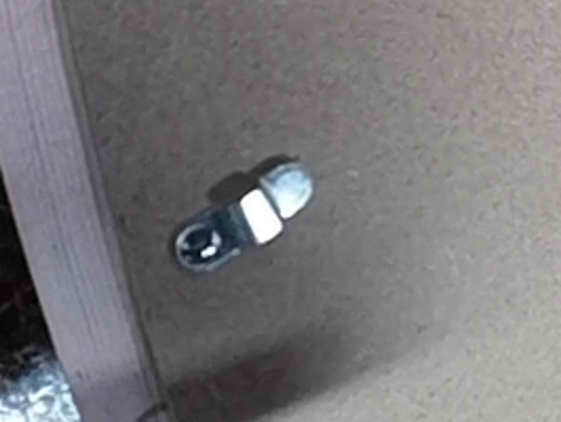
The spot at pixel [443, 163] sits 13.0 centimetres from the camera.
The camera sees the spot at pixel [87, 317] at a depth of 10.7 centimetres.
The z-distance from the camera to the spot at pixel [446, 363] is 14.0 centimetres.
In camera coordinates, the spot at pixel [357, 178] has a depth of 12.5 centimetres.
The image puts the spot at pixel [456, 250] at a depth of 13.5 centimetres.
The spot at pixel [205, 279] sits 11.8 centimetres from the camera.
